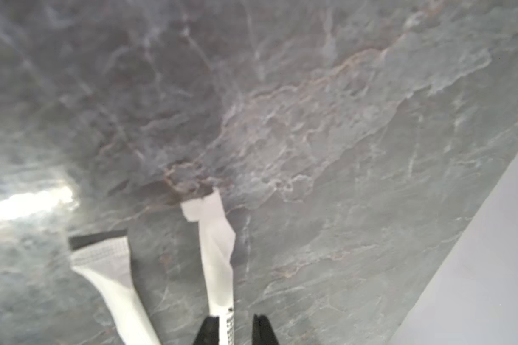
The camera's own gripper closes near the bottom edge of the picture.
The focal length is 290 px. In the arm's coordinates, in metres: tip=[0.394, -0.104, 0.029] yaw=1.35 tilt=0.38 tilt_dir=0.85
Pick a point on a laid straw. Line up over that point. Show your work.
Laid straw: at (216, 260)
Where the gripper would land: (223, 301)
Gap right in the picture ≈ -0.002 m
Gap up in the picture ≈ 0.022 m
Picture right, in the arm's axes = (cos(yaw), sin(yaw)) = (cos(1.35), sin(1.35)) = (0.219, 0.976)
Picture up, in the arm's axes = (-sin(yaw), cos(yaw)) = (-0.976, 0.219)
Move = gap right × picture right + gap up × picture up = -0.002 × (0.219, 0.976) + 0.022 × (-0.976, 0.219) = (-0.022, 0.003) m
Target = tip + move = (0.394, -0.104) + (-0.022, 0.003) = (0.372, -0.101) m
Distance to move = √((-0.022)² + 0.003²) = 0.022 m
Lined up to begin with (within 0.02 m)? 0.022 ≥ 0.02, so no
